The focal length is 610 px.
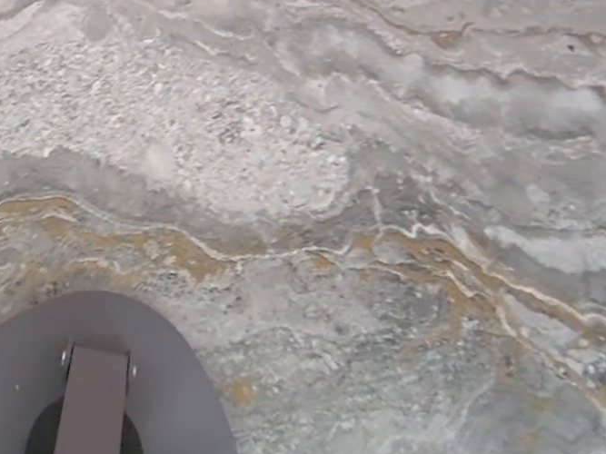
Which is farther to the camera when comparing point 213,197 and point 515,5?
point 515,5

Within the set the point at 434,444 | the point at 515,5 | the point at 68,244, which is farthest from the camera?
the point at 515,5

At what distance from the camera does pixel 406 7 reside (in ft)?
0.819

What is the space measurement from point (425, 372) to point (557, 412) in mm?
38

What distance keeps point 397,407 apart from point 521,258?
0.062 meters

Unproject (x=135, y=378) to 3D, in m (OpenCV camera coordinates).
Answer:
(-0.046, 0.041, 0.172)

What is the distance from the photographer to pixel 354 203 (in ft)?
0.739

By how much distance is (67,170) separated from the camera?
0.653 ft

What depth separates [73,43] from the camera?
0.210m

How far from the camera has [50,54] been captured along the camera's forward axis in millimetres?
207

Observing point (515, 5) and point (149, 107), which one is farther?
point (515, 5)

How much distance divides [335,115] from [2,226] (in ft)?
0.398

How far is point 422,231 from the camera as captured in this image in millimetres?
230

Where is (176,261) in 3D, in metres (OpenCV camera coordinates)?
(-0.041, 0.011, 0.203)

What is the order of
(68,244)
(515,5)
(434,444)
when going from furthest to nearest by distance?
1. (515,5)
2. (434,444)
3. (68,244)

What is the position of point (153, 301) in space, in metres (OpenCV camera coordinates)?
(-0.047, 0.023, 0.198)

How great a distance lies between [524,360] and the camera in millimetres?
228

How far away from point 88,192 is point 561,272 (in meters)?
0.152

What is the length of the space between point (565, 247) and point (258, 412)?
11.1cm

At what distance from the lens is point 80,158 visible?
0.660 ft

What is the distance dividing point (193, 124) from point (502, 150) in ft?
0.337

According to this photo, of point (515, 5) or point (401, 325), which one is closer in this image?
point (401, 325)

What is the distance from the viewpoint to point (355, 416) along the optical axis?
0.684ft
